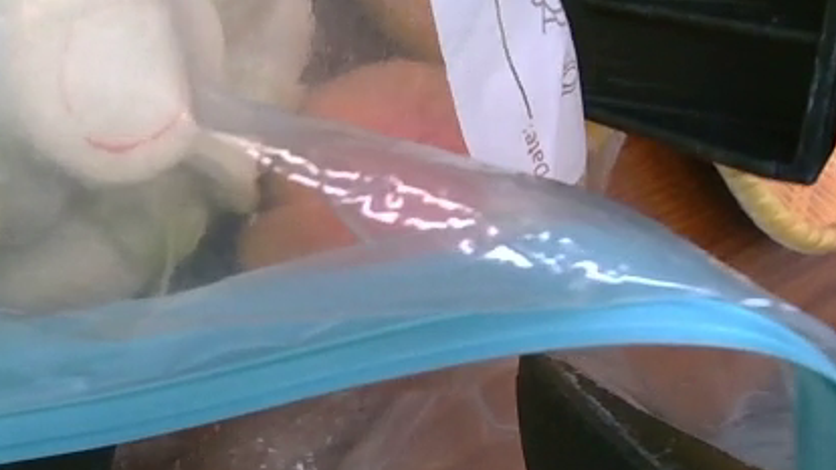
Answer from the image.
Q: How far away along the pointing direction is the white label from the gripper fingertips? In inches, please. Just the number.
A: 1.4
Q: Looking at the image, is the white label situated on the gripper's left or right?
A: right
